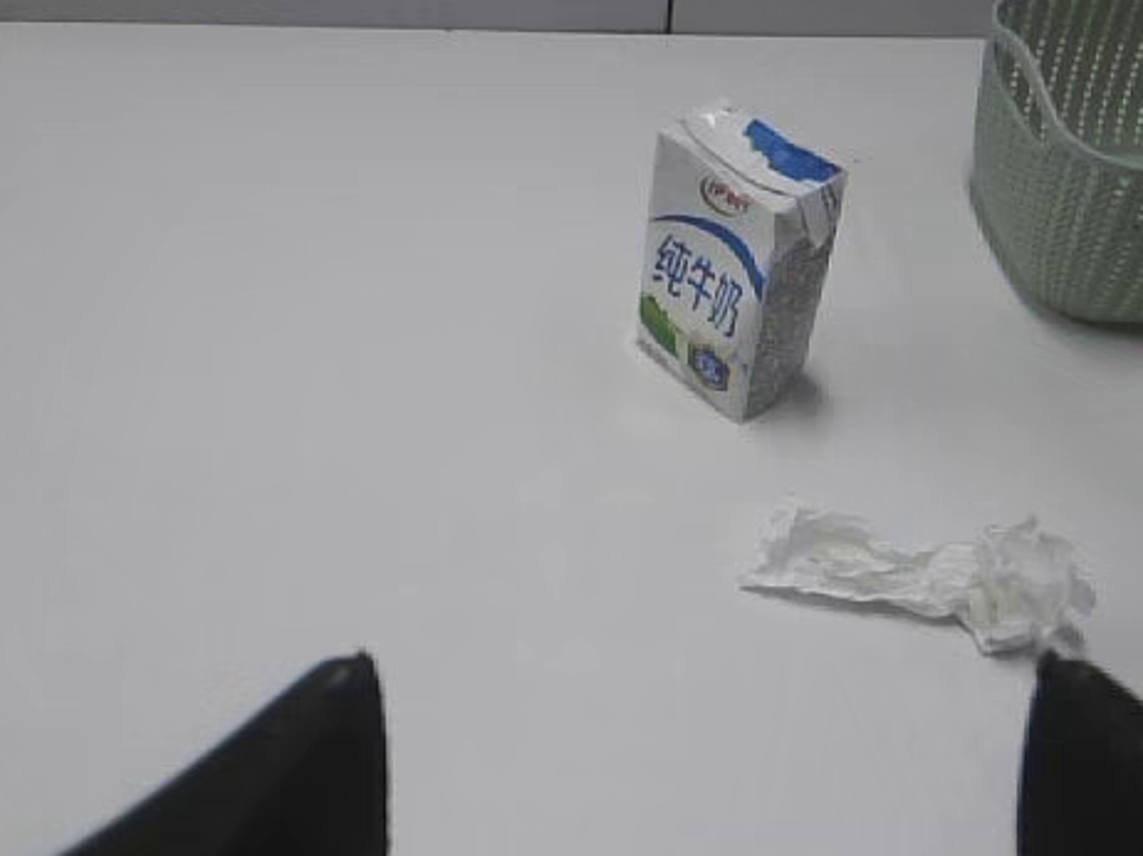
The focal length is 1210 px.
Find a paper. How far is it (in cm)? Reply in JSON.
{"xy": [1013, 585], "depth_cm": 38.0}
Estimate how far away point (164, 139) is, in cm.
56.8
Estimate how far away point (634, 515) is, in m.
0.421
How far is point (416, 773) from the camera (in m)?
0.348
